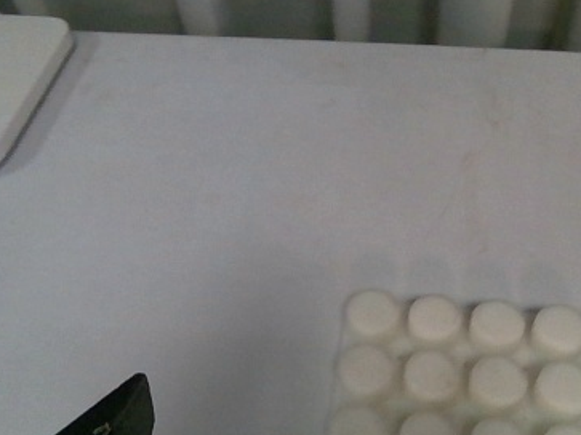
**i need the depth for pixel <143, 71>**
50.5 cm

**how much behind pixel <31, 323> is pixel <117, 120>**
11.1 cm

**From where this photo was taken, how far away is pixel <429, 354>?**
31.8 cm

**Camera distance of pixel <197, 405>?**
31.6 cm

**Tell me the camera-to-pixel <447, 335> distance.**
32.4 cm

